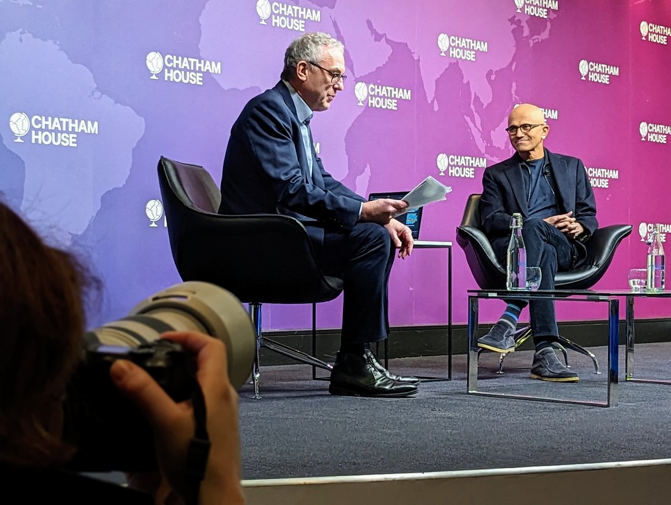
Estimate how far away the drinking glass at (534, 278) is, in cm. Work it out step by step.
Endpoints: (534, 266), (533, 290)
Actual size ≈ 9.7 cm
Size in the image = √((534 - 533)² + (290 - 266)²) = 24 px
Focal length ≈ 850 px
Depth = focal length × actual size / size in the image = 850 × 9.7 / 24 = 343.5 cm
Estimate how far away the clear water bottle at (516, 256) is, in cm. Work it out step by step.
Endpoints: (516, 213), (516, 290)
Actual size ≈ 32.5 cm
Size in the image = 290 - 213 = 77 px
Depth = focal length × actual size / size in the image = 850 × 32.5 / 77 = 358.8 cm
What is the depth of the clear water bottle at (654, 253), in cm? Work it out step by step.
Endpoints: (655, 224), (655, 291)
Actual size ≈ 29.7 cm
Size in the image = 291 - 224 = 67 px
Depth = focal length × actual size / size in the image = 850 × 29.7 / 67 = 376.8 cm
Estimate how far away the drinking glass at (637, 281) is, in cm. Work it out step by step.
Endpoints: (637, 268), (637, 291)
Actual size ≈ 10.4 cm
Size in the image = 291 - 268 = 23 px
Depth = focal length × actual size / size in the image = 850 × 10.4 / 23 = 384.3 cm
